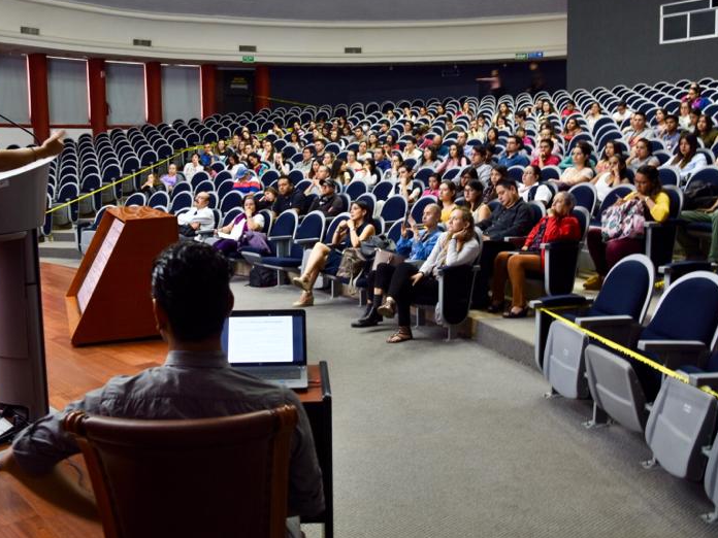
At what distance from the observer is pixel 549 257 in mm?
4361

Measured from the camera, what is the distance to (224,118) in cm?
1552

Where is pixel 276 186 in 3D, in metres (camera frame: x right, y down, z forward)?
(-0.87, -0.88, 7.66)

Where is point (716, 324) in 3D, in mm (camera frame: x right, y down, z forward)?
(1285, 198, 2752)

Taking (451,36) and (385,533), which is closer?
(385,533)

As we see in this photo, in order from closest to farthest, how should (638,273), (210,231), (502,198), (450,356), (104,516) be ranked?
(104,516)
(638,273)
(450,356)
(502,198)
(210,231)

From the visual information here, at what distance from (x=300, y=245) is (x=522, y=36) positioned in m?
12.7

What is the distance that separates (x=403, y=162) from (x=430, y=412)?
14.1 feet

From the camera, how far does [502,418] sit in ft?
10.4

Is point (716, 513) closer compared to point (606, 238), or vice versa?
point (716, 513)

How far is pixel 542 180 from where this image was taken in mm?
6267

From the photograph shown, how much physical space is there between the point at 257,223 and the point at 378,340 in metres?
2.53

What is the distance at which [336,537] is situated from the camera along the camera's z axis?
7.02 ft

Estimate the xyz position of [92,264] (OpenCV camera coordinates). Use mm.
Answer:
(-1390, -24, 3702)

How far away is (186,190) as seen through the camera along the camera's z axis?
8734 mm

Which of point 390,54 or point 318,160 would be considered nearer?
point 318,160

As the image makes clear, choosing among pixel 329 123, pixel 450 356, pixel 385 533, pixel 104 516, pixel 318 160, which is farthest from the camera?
pixel 329 123

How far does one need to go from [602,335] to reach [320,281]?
11.9 feet

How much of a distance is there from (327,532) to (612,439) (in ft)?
5.30

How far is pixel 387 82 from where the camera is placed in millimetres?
18293

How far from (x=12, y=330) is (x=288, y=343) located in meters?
0.91

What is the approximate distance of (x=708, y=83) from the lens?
10.6 metres

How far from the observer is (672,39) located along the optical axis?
12188 mm
